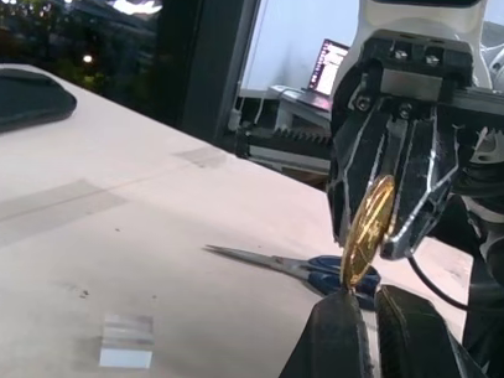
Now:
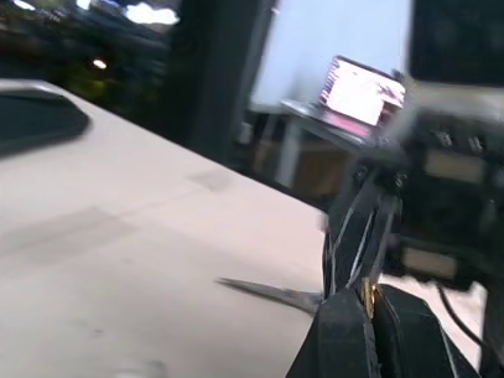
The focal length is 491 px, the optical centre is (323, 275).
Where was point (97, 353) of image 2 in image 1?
[85, 312]
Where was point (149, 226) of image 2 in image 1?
[136, 198]
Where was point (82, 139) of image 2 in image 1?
[67, 117]
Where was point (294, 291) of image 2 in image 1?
[281, 258]
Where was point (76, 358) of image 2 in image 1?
[65, 317]
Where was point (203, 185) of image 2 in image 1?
[191, 161]
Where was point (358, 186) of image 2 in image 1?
moved
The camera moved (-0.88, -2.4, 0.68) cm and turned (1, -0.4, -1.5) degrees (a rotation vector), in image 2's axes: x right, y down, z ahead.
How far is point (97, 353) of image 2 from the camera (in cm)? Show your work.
In image 1: (85, 312)
Lens distortion: small
With the camera's turn undone = (85, 312) rotated by (-1, 0.4, 1.5) degrees = (88, 314)
Disparity in y = 314 − 353 = -39 px
Pixels from centre = 314 − 275 = 39 px
Depth = (focal length × move down − pixels from centre × move ahead) ÷ disparity = (491 × (-2.4) − 39 × 0.68) ÷ (-39) = (-1178.4 − 26.52) ÷ (-39) = -1204.92 ÷ (-39) = 30.9 cm
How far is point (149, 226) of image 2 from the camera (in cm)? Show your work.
In image 1: (136, 198)
Lens distortion: small
With the camera's turn undone = (136, 198) rotated by (-1, 0.4, 1.5) degrees = (142, 202)
Disparity in y = 202 − 226 = -24 px
Pixels from centre = 202 − 275 = -73 px
Depth = (focal length × move down − pixels from centre × move ahead) ÷ disparity = (491 × (-2.4) − (-73) × 0.68) ÷ (-24) = (-1178.4 − (-49.64)) ÷ (-24) = -1128.76 ÷ (-24) = 47.0 cm
